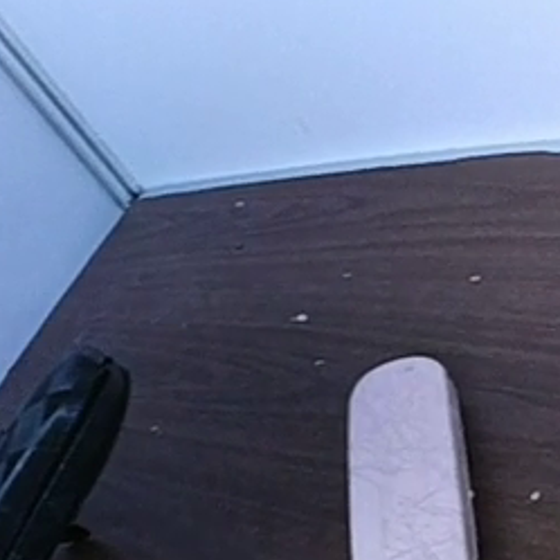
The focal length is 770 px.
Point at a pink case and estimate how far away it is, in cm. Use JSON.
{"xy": [410, 504], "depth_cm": 37.4}
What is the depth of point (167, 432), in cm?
57.6
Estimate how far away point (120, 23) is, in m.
0.709
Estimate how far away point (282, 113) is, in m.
0.711
